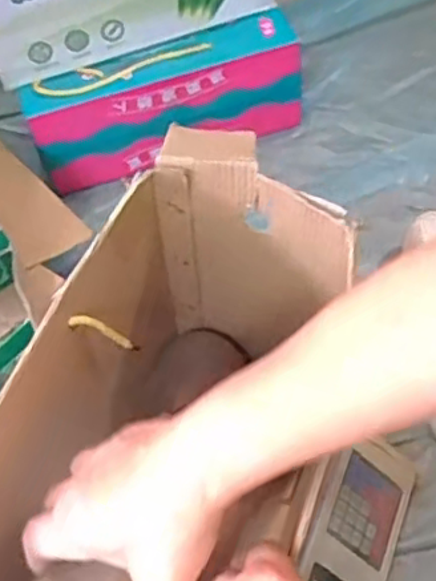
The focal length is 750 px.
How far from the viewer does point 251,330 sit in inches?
25.50

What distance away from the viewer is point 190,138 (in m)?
0.54

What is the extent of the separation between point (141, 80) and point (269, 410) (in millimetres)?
641

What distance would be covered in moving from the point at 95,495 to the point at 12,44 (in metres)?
0.63

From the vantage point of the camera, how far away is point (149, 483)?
0.33 m

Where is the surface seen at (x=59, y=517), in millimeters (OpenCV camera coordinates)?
(-77, 110, 365)

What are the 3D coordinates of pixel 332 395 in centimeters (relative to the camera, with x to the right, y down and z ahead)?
(4.6, 4.2, 30.3)

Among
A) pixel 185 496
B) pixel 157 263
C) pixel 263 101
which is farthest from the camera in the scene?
pixel 263 101

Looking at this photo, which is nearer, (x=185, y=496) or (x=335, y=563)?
(x=185, y=496)

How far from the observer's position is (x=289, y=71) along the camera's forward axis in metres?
0.90

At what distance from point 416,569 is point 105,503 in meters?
0.43

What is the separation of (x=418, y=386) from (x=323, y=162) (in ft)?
2.28

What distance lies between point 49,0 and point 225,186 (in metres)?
0.43

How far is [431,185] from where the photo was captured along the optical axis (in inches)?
36.27

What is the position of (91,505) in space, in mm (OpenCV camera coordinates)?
(-59, 100, 353)

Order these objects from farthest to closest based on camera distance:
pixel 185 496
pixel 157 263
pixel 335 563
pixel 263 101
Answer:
1. pixel 263 101
2. pixel 335 563
3. pixel 157 263
4. pixel 185 496

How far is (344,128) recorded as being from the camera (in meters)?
0.99

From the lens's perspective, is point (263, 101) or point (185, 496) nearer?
point (185, 496)

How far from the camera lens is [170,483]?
12.99 inches

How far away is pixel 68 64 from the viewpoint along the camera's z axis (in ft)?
2.87

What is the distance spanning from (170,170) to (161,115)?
43.7cm

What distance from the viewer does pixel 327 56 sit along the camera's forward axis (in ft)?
3.44
